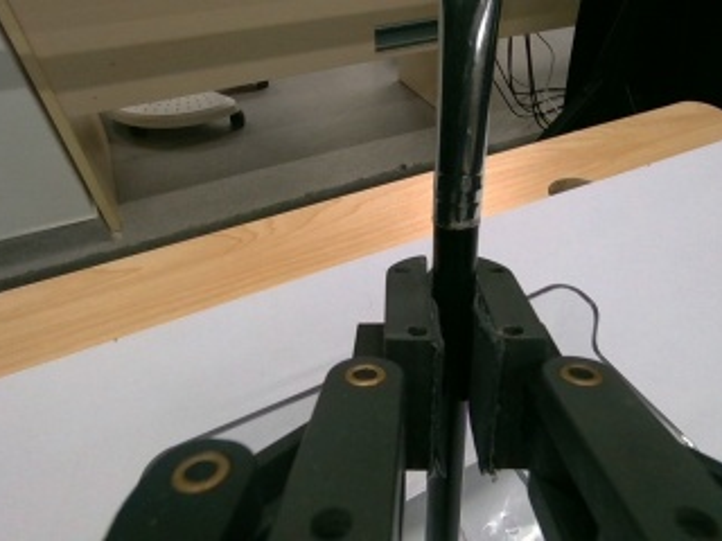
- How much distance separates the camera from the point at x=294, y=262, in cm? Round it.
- 34 centimetres
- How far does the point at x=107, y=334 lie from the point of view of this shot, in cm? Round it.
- 30 centimetres
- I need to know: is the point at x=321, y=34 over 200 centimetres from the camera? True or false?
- false
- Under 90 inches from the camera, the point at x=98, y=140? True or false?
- true
